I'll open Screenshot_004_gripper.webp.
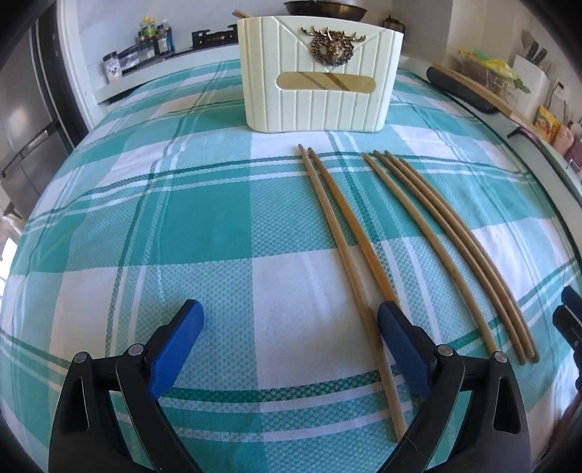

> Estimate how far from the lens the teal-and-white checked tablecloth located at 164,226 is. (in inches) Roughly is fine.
6 inches.
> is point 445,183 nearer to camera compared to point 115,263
No.
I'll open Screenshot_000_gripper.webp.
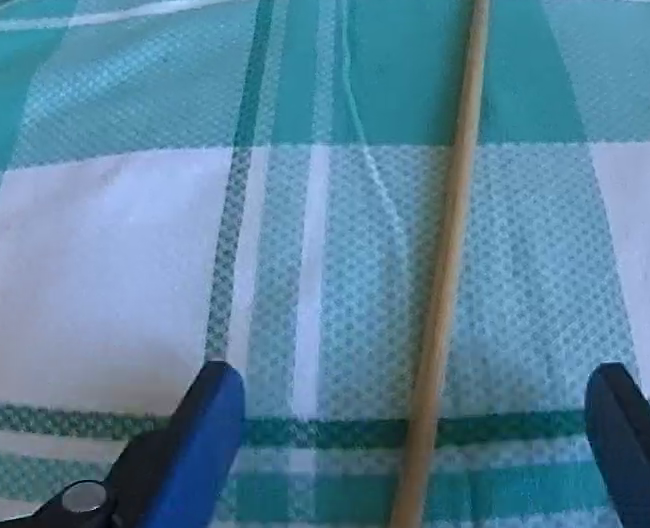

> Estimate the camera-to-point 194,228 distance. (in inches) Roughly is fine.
6 inches.
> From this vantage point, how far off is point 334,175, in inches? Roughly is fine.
6 inches.
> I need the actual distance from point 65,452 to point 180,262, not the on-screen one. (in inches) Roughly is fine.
2 inches.
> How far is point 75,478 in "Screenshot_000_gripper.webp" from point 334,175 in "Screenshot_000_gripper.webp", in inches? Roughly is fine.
4 inches.
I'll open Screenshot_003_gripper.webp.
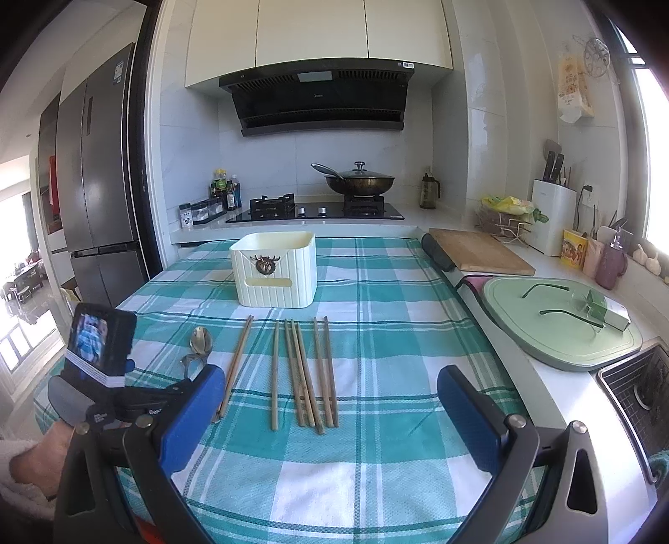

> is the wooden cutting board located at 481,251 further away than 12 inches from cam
Yes.
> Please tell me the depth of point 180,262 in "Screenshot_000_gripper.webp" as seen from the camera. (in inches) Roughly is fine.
6 inches.
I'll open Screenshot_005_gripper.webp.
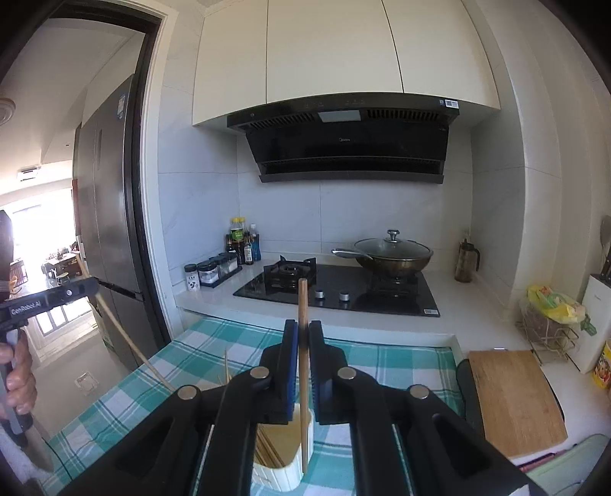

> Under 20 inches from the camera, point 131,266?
No.
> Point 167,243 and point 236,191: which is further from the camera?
Point 236,191.
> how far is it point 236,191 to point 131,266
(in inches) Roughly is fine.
28 inches.
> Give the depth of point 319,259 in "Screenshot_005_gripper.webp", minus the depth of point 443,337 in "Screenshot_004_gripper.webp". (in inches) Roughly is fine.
45 inches.
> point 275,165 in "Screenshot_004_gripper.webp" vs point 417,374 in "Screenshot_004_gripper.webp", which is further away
Point 275,165 in "Screenshot_004_gripper.webp".
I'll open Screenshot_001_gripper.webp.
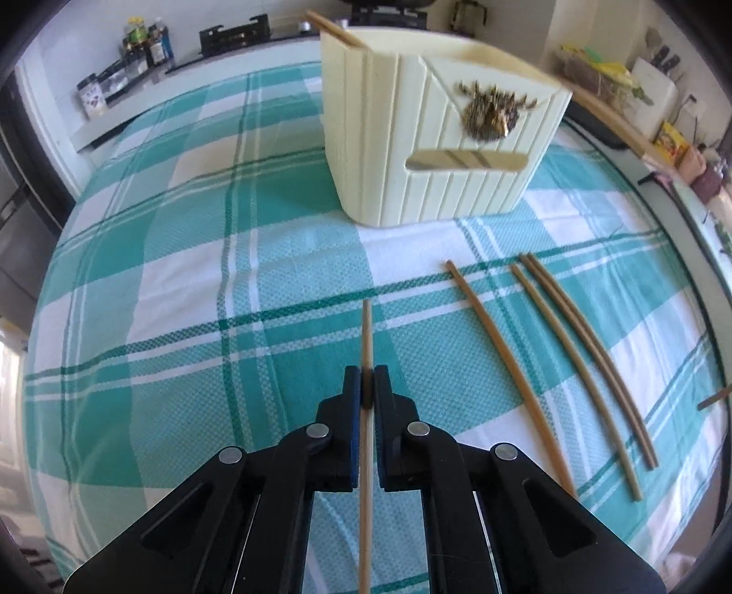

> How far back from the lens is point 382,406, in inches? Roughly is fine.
4 inches.
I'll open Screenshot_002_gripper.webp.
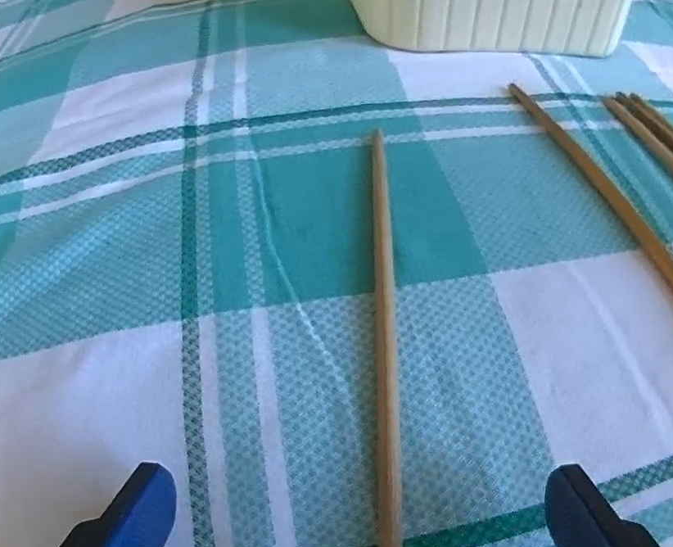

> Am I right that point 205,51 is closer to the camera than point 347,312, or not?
No.
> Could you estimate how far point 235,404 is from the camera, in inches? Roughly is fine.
5 inches.
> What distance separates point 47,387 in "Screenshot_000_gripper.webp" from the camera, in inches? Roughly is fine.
6 inches.
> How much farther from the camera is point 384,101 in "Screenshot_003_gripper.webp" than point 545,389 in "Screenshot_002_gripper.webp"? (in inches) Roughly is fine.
35 inches.
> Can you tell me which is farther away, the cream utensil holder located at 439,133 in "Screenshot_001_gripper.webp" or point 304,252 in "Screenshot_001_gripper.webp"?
Point 304,252 in "Screenshot_001_gripper.webp".
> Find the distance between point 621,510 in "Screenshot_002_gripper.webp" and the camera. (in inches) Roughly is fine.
4 inches.
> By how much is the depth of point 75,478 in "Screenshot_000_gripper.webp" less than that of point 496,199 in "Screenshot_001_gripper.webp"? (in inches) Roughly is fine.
3 inches.
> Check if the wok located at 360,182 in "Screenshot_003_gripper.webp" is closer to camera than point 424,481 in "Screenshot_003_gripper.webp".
No.
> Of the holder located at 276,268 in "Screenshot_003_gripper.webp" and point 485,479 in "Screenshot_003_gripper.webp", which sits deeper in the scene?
The holder located at 276,268 in "Screenshot_003_gripper.webp".
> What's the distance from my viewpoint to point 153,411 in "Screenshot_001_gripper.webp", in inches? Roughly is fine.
5 inches.
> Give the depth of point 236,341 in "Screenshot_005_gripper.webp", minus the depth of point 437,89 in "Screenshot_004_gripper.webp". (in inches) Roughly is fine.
11 inches.
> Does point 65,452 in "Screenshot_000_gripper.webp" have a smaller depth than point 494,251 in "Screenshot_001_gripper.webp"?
Yes.
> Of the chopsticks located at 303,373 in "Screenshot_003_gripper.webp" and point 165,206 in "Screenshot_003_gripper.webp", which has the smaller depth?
The chopsticks located at 303,373 in "Screenshot_003_gripper.webp".
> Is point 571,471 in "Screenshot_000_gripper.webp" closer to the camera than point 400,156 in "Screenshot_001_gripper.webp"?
Yes.
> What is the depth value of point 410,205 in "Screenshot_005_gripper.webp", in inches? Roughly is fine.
40 inches.
